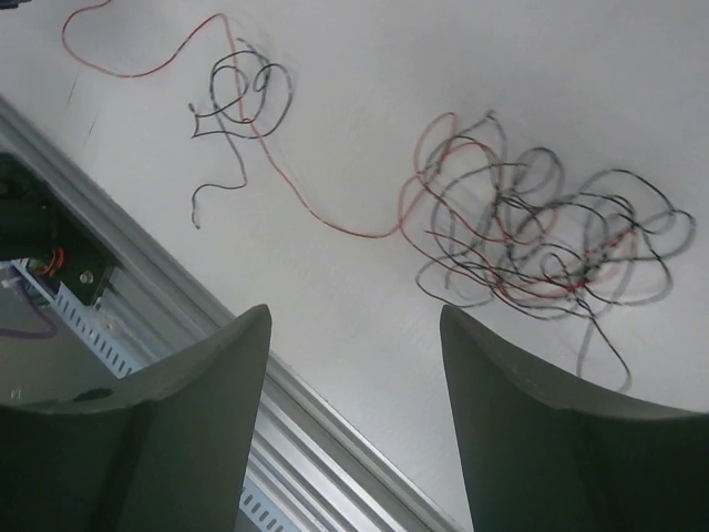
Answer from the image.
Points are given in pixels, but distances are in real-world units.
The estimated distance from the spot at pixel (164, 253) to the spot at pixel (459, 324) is 0.376 metres.
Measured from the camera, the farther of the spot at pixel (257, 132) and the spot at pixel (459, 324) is the spot at pixel (257, 132).
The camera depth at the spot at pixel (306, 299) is 0.379 metres.
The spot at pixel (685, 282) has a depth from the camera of 0.282 metres.
